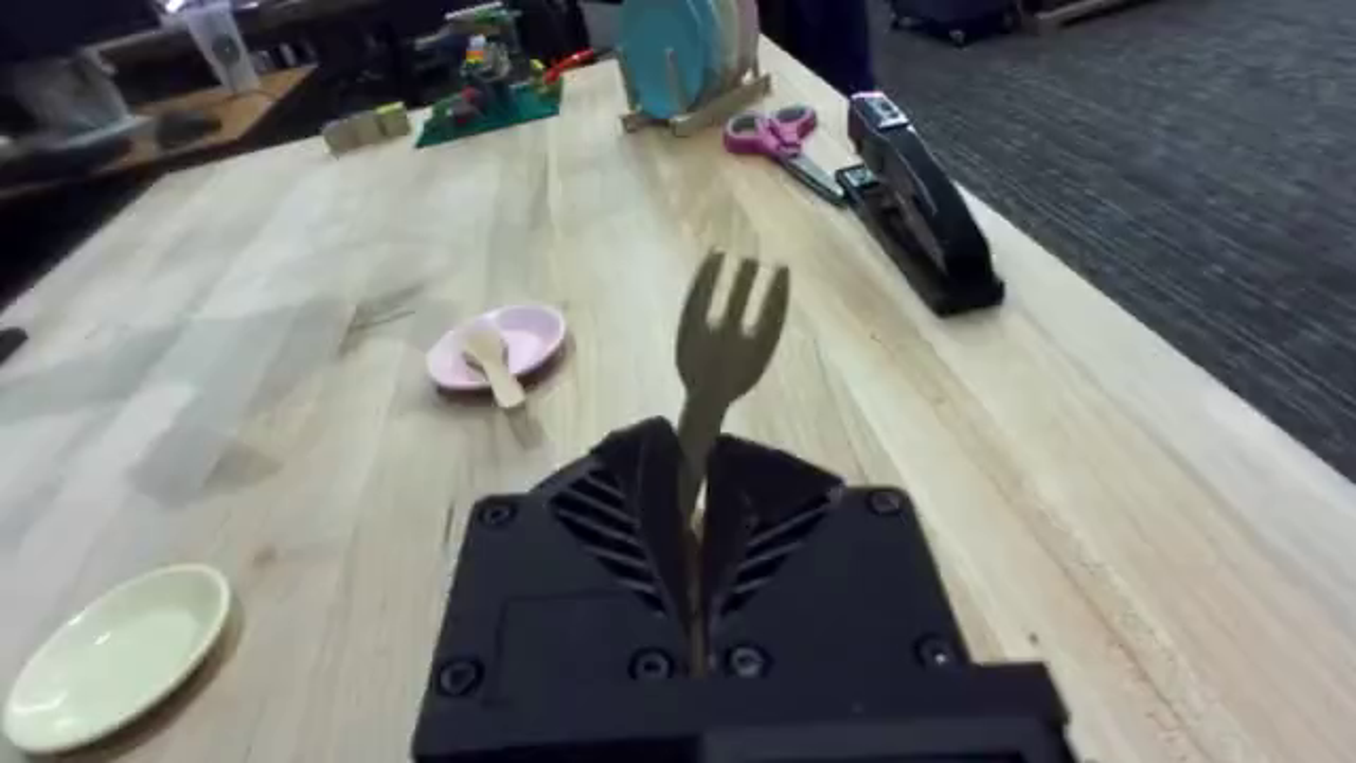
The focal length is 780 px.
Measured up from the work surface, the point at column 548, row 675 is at 14cm.
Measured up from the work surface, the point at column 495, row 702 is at 14cm.
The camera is 22cm above the work surface.
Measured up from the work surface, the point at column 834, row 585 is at 13cm.
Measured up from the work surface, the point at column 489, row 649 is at 14cm.
